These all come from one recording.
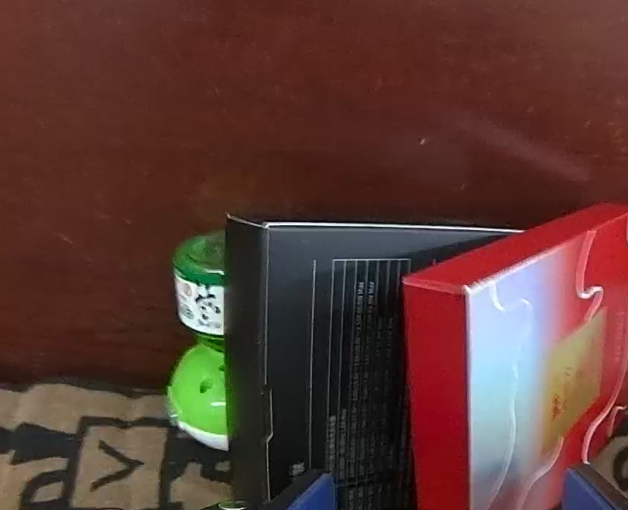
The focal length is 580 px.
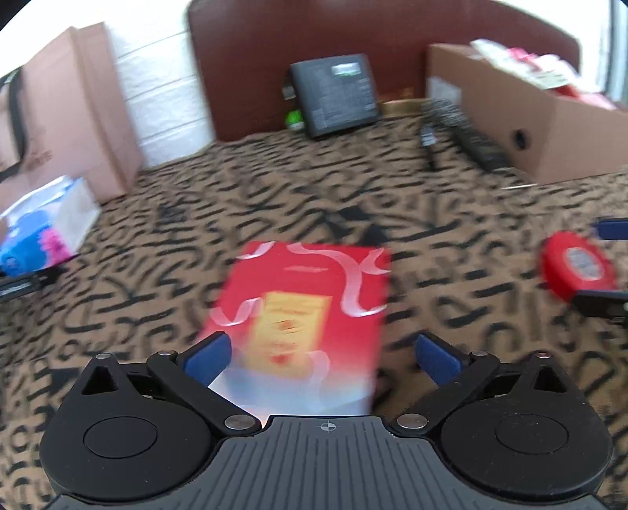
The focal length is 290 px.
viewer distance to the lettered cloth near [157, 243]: 24cm
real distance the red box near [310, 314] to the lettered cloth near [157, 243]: 18cm
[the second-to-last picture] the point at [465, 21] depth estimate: 19cm
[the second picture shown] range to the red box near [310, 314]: 15cm
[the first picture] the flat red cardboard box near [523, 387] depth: 15cm
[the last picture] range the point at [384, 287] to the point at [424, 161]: 18cm
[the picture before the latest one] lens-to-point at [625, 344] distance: 21cm
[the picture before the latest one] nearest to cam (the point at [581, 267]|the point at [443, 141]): the point at [581, 267]
